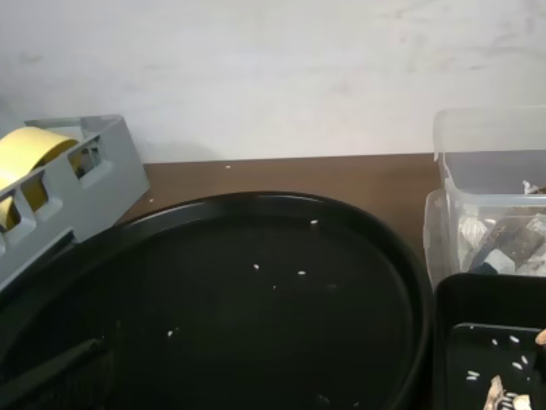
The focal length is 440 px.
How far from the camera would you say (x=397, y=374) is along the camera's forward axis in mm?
284

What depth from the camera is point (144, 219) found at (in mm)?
502

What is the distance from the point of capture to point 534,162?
0.481 metres

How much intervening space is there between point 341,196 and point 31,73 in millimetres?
505

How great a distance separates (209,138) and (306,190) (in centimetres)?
19.6

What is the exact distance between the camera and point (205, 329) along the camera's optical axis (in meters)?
0.358

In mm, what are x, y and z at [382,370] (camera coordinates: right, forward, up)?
(74, 290, -112)

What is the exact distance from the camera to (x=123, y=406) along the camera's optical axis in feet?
1.005

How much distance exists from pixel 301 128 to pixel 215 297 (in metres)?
0.311

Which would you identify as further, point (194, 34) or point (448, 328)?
point (194, 34)

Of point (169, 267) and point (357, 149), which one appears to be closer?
point (169, 267)

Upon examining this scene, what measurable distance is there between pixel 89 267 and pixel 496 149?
0.507 metres

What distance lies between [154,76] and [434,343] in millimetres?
535

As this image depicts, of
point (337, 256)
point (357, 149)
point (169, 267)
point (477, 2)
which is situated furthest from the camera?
point (357, 149)

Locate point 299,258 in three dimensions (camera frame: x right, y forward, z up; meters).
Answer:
(0.027, 0.420, -0.051)

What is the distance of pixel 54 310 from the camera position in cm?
41.4

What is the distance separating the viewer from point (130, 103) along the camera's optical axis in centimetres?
67.1

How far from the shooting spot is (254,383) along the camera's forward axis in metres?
0.302

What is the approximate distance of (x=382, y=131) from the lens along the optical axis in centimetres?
59.2

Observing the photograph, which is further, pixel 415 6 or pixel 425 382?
pixel 415 6

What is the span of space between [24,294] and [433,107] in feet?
1.641

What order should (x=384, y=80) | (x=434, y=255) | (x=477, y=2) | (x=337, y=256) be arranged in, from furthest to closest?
(x=384, y=80) → (x=477, y=2) → (x=337, y=256) → (x=434, y=255)

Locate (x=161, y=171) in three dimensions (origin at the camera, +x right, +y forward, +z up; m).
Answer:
(-0.165, 0.677, 0.049)
